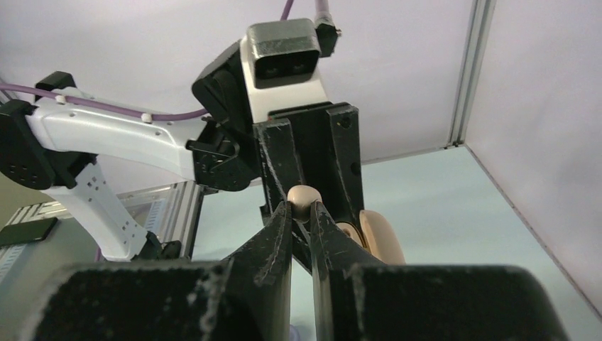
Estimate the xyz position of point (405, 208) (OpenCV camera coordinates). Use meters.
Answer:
(0.229, 0.082, 0.685)

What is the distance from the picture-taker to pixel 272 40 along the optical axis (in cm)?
18.0

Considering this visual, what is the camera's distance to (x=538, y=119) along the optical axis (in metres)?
0.534

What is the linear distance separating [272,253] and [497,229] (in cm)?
67.0

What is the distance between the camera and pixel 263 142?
0.201 meters

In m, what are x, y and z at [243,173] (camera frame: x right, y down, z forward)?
(-0.064, 0.002, 0.326)

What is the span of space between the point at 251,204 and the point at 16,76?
0.572m

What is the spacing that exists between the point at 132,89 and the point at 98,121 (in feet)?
1.375

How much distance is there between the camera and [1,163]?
1.138 ft

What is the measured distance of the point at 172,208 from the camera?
32.01 inches

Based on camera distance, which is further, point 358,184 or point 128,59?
point 128,59

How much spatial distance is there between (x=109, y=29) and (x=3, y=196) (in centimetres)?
70.5

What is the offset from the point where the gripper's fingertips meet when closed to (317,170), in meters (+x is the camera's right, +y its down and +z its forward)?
(0.011, -0.018, 0.083)

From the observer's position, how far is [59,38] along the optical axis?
0.599 meters

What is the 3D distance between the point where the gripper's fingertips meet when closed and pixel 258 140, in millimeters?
77

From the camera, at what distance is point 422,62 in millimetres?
700

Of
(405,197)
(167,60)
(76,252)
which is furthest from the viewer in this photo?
(76,252)

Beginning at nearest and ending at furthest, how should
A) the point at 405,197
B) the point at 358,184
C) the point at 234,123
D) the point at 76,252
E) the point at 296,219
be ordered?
the point at 296,219 < the point at 358,184 < the point at 234,123 < the point at 405,197 < the point at 76,252

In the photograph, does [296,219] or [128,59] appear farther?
[128,59]

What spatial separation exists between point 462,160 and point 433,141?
0.121m

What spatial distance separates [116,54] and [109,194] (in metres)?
0.333

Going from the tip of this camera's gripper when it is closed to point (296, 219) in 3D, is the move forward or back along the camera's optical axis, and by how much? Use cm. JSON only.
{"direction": "back", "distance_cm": 3.5}

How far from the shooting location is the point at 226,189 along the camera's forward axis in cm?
34.6

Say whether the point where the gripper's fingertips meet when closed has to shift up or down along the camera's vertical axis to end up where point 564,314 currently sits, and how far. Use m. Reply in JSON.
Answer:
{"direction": "down", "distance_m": 0.211}

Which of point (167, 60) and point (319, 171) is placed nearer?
point (319, 171)

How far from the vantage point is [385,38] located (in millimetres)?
654

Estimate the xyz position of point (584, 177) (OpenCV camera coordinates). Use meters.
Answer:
(0.429, 0.008, 0.461)
